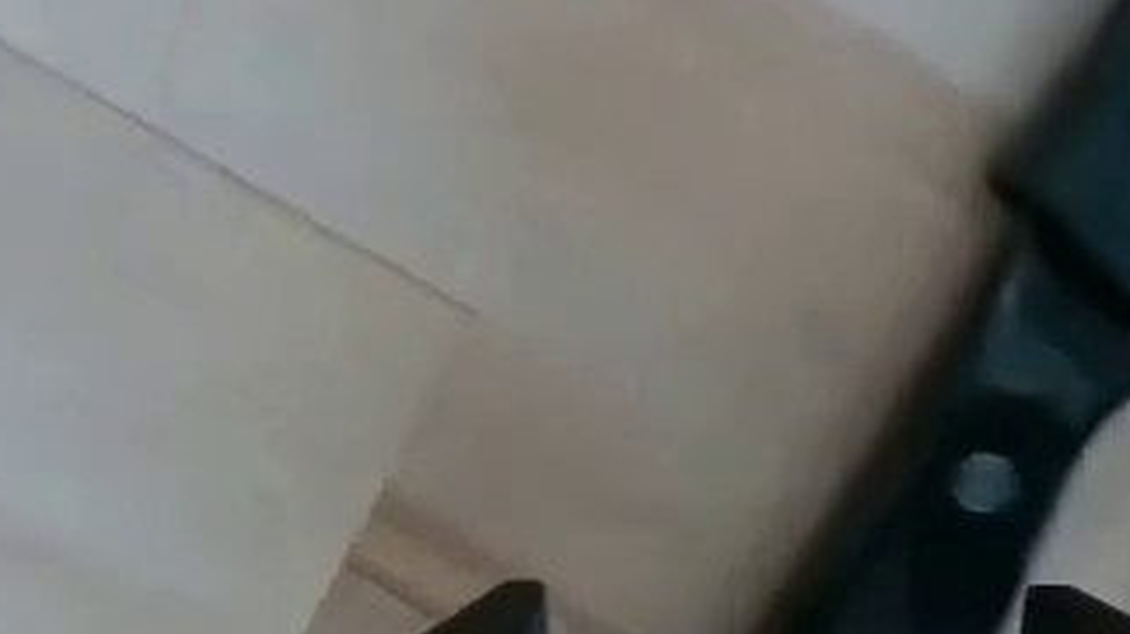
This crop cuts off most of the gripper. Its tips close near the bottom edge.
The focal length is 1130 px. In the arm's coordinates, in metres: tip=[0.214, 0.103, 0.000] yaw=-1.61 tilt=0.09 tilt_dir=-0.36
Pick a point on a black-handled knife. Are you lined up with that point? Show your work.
Black-handled knife: pixel (963, 558)
Going straight down, the gripper lands at: (779, 571)
Offset right in the image ≈ 0.018 m
Offset up in the image ≈ 0.004 m
Image right, in the arm's axes = (cos(yaw), sin(yaw)) = (cos(-1.61), sin(-1.61)) = (-0.039, -0.999)
Image up, in the arm's axes = (-sin(yaw), cos(yaw)) = (0.999, -0.039)
Move = offset right · image right + offset up · image up = 0.018 · (-0.039, -0.999) + 0.004 · (0.999, -0.039) = (0.003, -0.018) m
New position = tip + move = (0.214, 0.103) + (0.003, -0.018) = (0.217, 0.085) m
Length of the move = √(0.003² + (-0.018)²) = 0.018 m
Lined up (within 0.02 m)? 0.018 < 0.02, so yes
